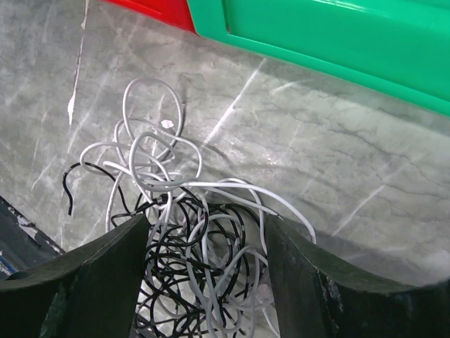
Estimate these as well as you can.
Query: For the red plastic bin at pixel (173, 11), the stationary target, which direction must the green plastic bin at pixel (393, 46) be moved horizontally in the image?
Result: left
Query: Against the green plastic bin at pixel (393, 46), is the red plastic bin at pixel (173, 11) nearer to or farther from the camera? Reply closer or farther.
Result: farther
